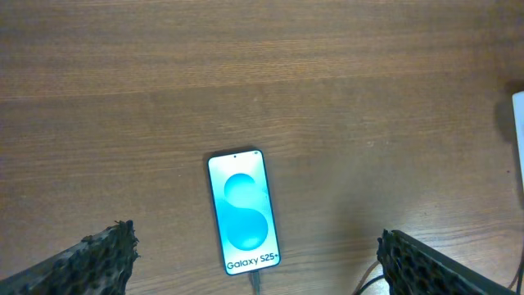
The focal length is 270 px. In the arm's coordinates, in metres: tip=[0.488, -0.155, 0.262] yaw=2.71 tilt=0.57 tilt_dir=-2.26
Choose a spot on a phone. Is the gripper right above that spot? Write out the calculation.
Phone: at (237, 168)
Spot straight below the gripper: (229, 190)
Error right in the image ~ 0.011 m
Error up in the image ~ 0.029 m
Image right, in the arm's axes = (cos(yaw), sin(yaw)) = (cos(2.71), sin(2.71)) = (-0.908, 0.418)
Image up, in the arm's axes = (-sin(yaw), cos(yaw)) = (-0.418, -0.908)
Move = error right * image right + error up * image up = 0.011 * (-0.908, 0.418) + 0.029 * (-0.418, -0.908) = (-0.022, -0.022) m
New position = tip + move = (0.488, -0.155) + (-0.022, -0.022) = (0.466, -0.177) m
Distance to move = sqrt((-0.022)**2 + (-0.022)**2) = 0.031 m
Lined up (within 0.02 m)? 0.031 >= 0.02, so no
